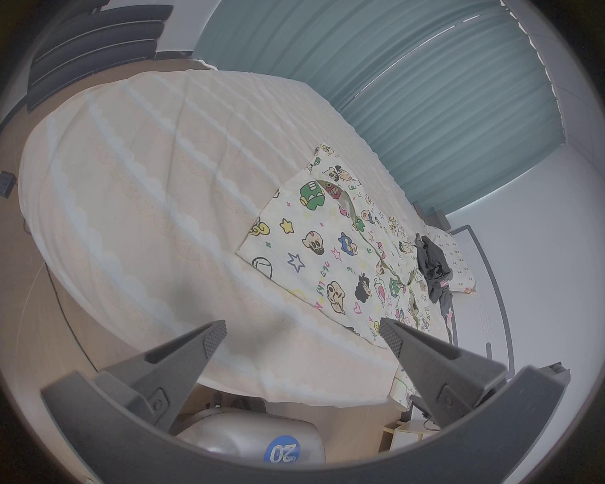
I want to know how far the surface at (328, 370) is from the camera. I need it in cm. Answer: 17.0
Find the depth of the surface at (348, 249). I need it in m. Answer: 0.298
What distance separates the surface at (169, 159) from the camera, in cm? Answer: 14.2
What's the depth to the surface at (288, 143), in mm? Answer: 325
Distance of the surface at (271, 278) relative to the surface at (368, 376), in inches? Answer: 9.0
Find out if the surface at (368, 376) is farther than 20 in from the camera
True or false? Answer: false
